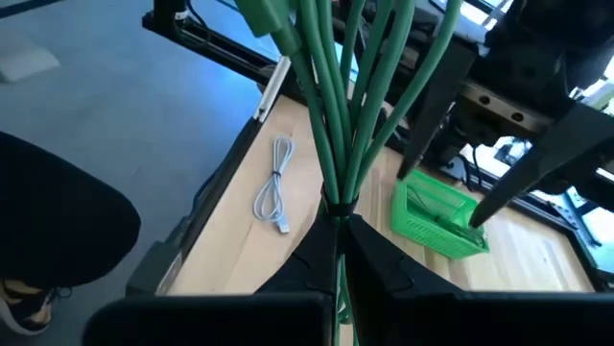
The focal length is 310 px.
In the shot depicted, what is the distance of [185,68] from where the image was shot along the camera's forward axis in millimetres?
1851

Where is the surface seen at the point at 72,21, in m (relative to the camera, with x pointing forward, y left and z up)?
(1.746, 1.366, 0.859)

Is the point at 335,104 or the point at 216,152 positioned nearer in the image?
the point at 335,104

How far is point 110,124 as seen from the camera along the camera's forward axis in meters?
1.385

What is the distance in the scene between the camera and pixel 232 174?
0.437m

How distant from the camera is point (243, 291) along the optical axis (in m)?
0.337

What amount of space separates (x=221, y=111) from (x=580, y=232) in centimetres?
158.7

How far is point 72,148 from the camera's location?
123.8 cm

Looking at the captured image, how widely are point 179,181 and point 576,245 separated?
1.330 meters

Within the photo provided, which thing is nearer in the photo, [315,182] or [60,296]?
[315,182]

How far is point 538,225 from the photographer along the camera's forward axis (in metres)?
0.694

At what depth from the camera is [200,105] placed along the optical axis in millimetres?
1695

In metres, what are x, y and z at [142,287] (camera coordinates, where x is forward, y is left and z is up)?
(0.251, 0.139, -0.092)

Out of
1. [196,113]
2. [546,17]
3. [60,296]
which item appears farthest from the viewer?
[196,113]

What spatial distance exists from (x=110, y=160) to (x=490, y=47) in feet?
4.695

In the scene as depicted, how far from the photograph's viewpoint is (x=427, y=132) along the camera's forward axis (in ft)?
0.547

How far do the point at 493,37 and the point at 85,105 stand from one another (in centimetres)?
168.9
